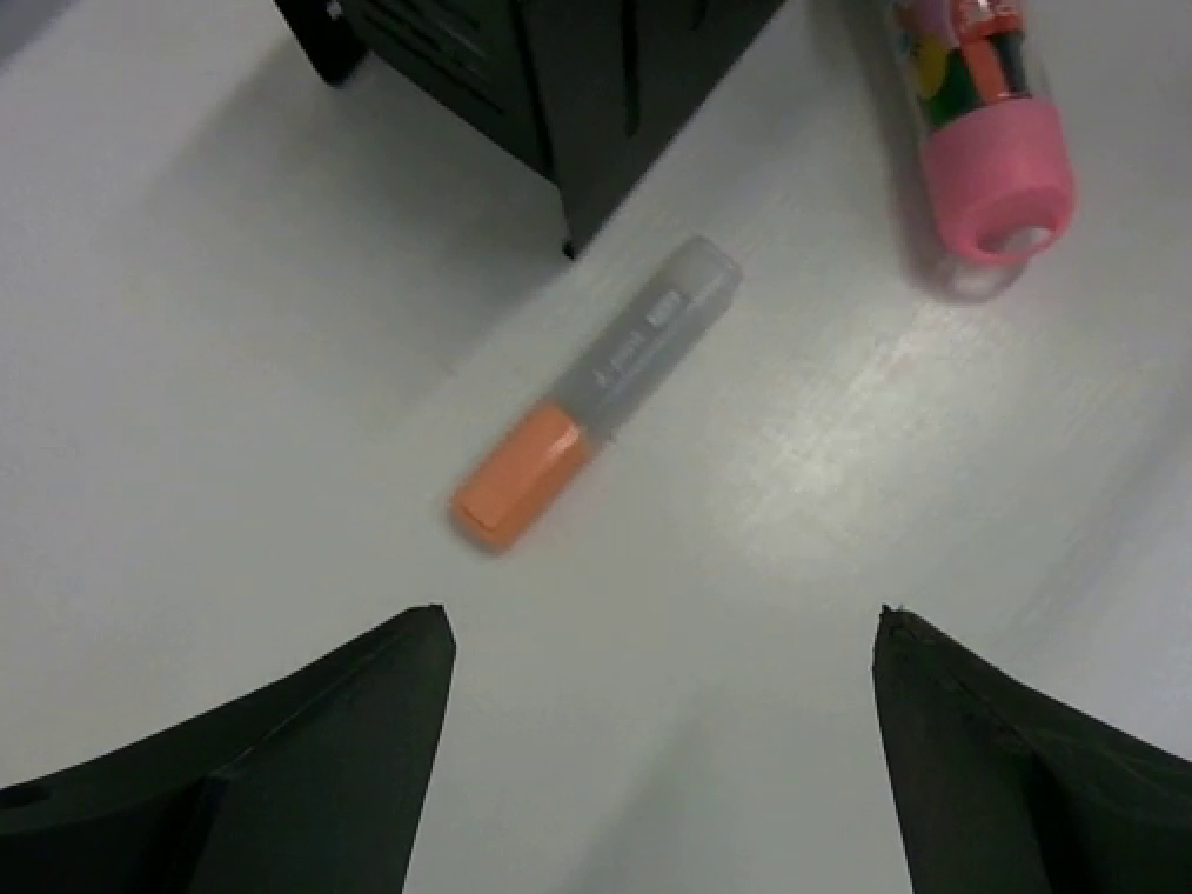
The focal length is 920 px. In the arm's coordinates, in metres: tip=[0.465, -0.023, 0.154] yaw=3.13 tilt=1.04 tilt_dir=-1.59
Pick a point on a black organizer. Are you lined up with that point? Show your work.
Black organizer: pixel (579, 59)
Going straight down, the gripper lands at: (666, 655)
Gap right in the image: about -0.019 m
Gap up in the image: about 0.136 m
Image right, in the arm's axes = (cos(yaw), sin(yaw)) = (cos(3.13), sin(3.13)) = (-1.000, 0.012)
Image up, in the arm's axes = (-sin(yaw), cos(yaw)) = (-0.012, -1.000)
Move = gap right * image right + gap up * image up = -0.019 * (-1.000, 0.012) + 0.136 * (-0.012, -1.000) = (0.017, -0.136) m
New position = tip + move = (0.465, -0.023) + (0.017, -0.136) = (0.482, -0.159) m
Length of the move = sqrt(0.017^2 + (-0.136)^2) = 0.137 m
Lined up (within 0.02 m)? 0.137 >= 0.02, so no
